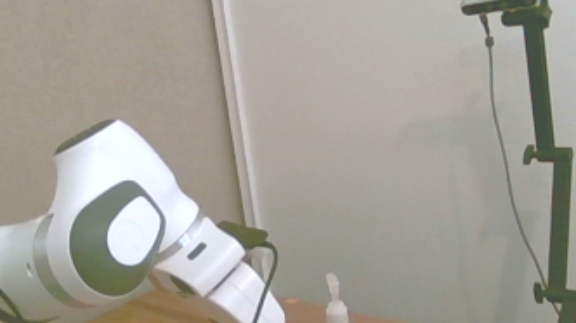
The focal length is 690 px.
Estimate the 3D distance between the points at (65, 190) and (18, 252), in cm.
7.0
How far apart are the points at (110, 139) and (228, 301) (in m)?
0.188
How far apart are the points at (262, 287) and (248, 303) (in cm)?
2.0
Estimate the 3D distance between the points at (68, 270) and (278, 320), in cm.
21.0
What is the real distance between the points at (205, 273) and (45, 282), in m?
0.143
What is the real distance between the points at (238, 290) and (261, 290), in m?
0.023
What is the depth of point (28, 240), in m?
0.616
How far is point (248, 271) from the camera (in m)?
0.665
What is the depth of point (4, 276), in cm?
62.3
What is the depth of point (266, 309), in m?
0.668
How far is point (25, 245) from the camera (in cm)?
61.5
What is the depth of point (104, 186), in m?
0.618
